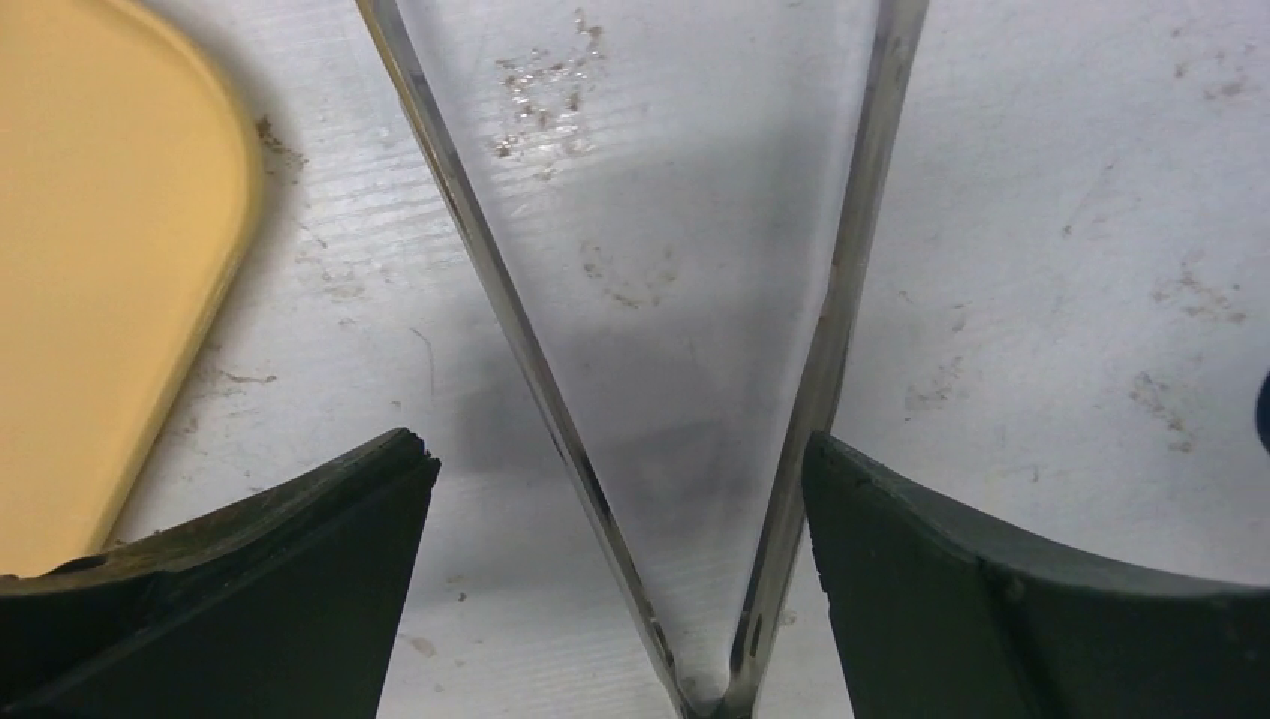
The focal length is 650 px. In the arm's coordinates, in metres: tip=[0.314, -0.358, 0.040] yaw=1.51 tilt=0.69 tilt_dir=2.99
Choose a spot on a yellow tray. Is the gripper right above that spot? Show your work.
Yellow tray: at (129, 153)
Spot straight below the gripper: (606, 412)
Offset right in the picture ≈ -0.112 m
Offset up in the picture ≈ 0.065 m
Picture right, in the arm's axes = (cos(yaw), sin(yaw)) = (cos(1.51), sin(1.51)) = (0.061, 0.998)
Picture up, in the arm's axes = (-sin(yaw), cos(yaw)) = (-0.998, 0.061)
Move = offset right * picture right + offset up * picture up = -0.112 * (0.061, 0.998) + 0.065 * (-0.998, 0.061) = (-0.072, -0.108) m
Goal = tip + move = (0.314, -0.358) + (-0.072, -0.108) = (0.242, -0.466) m
Distance to move = sqrt((-0.072)^2 + (-0.108)^2) = 0.130 m
Lined up (within 0.02 m)? 0.130 >= 0.02, so no
